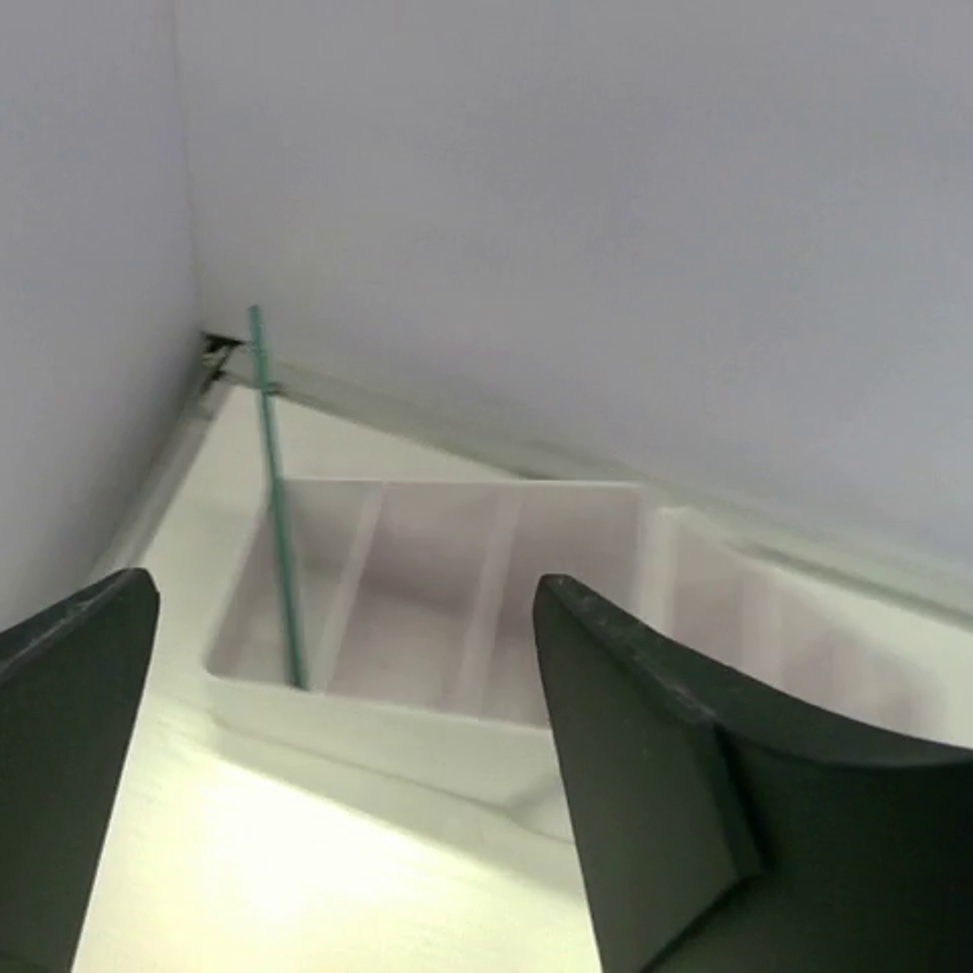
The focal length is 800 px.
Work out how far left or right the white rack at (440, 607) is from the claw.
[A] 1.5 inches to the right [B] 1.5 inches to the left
[A] 1.5 inches to the right
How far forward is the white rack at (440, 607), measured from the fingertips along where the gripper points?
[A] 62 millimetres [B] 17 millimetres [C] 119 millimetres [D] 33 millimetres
[C] 119 millimetres
